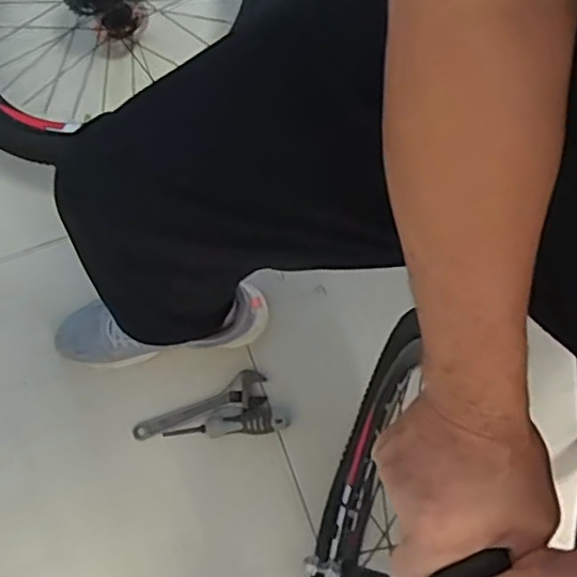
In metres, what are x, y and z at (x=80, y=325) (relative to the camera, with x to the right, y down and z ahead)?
(-0.277, 0.049, 0.835)

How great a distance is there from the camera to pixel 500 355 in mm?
360

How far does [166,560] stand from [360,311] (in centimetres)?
42.2

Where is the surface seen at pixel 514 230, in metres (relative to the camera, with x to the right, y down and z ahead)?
(0.111, -0.029, 0.327)

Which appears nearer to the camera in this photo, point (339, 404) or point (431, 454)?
point (431, 454)

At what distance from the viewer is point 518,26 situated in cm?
26.5

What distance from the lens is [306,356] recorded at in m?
0.902

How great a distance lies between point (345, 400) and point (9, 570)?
0.497 metres

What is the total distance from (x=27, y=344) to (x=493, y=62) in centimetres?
81.6

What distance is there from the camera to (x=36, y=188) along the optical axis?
2.853 ft

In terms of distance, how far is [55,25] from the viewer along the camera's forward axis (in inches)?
35.85

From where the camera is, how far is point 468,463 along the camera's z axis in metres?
0.381

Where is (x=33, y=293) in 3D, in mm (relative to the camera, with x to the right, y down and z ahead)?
(-376, 7, 918)

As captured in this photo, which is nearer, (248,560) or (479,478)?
(479,478)

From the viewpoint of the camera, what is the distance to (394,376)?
2.453 feet

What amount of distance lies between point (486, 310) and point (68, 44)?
2.603ft

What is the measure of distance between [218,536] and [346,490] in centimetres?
18.4

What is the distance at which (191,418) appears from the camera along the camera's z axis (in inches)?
34.16

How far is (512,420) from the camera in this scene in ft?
1.246

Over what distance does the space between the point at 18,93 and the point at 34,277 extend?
264mm

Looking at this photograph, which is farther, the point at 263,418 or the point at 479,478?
the point at 263,418
